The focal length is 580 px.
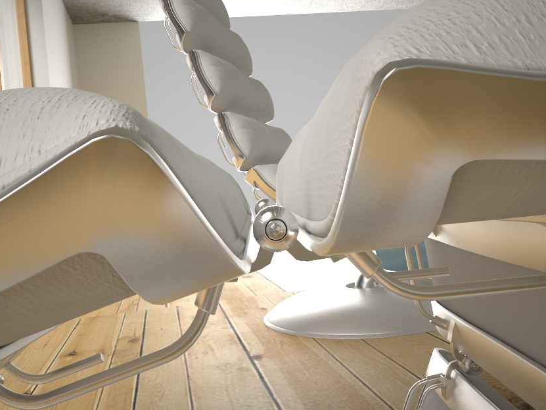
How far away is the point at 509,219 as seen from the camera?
0.29m

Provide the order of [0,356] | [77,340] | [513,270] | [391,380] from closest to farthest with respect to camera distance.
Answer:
[0,356] < [513,270] < [391,380] < [77,340]

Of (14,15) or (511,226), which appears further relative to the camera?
(14,15)

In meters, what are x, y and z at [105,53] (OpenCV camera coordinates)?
(-1.93, -1.75, 6.61)

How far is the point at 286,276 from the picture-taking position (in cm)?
223

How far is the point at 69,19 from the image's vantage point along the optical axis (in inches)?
247

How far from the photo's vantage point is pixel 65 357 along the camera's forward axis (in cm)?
132

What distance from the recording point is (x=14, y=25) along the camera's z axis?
161 inches

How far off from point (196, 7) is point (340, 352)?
84 centimetres

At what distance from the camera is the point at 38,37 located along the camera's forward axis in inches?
176

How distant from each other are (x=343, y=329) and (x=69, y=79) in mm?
5250

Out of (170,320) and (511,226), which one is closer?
(511,226)

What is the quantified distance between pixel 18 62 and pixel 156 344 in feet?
11.3

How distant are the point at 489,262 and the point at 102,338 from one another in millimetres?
1242

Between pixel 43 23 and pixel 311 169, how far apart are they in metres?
4.83

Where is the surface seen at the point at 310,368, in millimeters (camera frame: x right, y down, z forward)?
(68, 299, 1083)

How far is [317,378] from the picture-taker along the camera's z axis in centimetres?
102

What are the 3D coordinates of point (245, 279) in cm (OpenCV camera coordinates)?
(-11, 29, 225)

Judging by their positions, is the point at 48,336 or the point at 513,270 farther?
the point at 48,336

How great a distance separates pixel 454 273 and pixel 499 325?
9 centimetres

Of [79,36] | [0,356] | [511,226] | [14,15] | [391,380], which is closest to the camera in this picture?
[0,356]

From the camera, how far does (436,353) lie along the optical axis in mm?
614

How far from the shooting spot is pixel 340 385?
0.98 m
